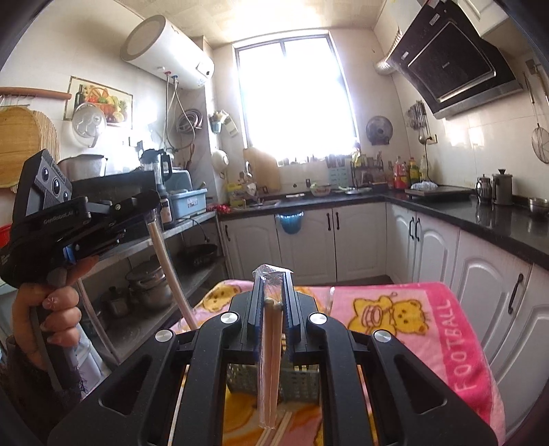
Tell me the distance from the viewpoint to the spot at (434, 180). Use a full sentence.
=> The z-distance from the camera to the spot at (434, 180) is 1.3 meters.
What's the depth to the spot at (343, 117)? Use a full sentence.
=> The image puts the spot at (343, 117) at a depth of 1.9 meters.
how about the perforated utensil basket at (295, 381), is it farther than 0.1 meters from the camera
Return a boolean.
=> True
